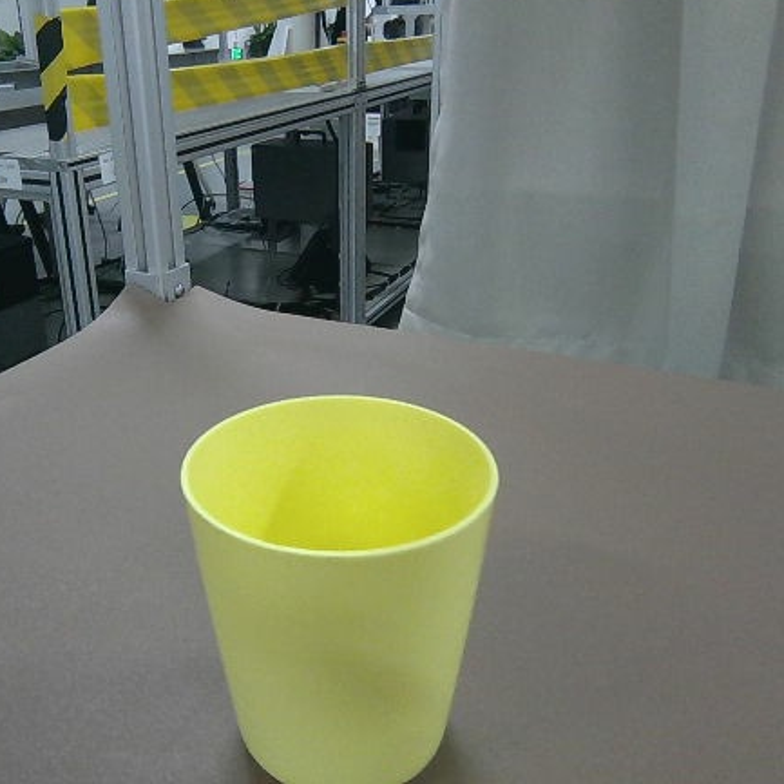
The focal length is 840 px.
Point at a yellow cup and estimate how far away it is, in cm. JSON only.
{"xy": [341, 507], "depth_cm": 25.2}
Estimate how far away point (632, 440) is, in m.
0.397
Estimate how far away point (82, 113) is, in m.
1.445
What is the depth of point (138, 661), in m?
0.274
